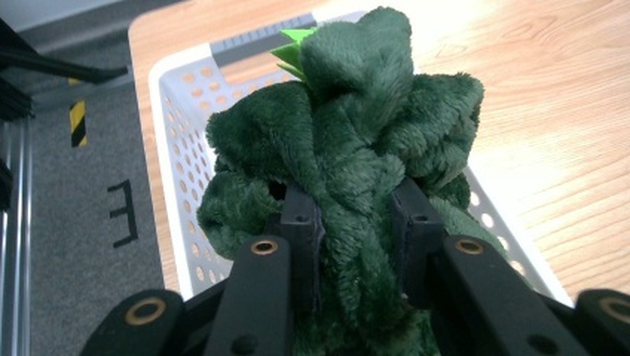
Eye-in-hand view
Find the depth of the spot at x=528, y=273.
160 millimeters.
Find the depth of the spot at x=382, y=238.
84 millimeters.
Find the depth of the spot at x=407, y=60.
89 millimeters.
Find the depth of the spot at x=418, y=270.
77 millimeters.
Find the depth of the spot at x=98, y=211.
936 millimeters.
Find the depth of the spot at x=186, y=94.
247 millimeters.
